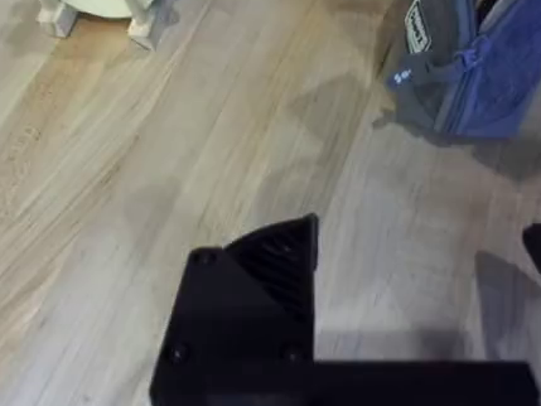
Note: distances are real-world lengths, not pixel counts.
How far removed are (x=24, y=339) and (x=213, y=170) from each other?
0.142 metres

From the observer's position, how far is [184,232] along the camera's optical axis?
0.284 m

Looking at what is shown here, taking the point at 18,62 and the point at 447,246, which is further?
the point at 18,62

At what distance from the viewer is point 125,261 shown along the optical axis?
28.2cm

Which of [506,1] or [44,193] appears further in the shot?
[44,193]

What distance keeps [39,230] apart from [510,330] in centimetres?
28.1

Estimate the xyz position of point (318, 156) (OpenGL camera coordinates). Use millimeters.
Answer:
(31, 30, -293)

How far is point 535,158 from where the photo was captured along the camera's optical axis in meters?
0.274

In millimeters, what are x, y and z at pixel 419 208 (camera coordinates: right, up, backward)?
(90, -3, -271)

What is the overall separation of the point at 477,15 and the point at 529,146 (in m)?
0.098

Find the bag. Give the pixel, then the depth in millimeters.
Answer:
(506, 47), 233 millimeters

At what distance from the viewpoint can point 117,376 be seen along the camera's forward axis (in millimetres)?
256

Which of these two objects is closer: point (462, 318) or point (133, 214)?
point (462, 318)

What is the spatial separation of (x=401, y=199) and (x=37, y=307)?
0.221 metres

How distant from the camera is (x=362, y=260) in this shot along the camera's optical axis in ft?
0.862

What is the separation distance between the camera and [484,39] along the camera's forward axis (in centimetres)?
22.4

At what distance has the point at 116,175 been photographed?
0.305m

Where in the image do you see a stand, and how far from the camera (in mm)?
(141, 27), 331 mm

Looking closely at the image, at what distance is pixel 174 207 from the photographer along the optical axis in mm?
291
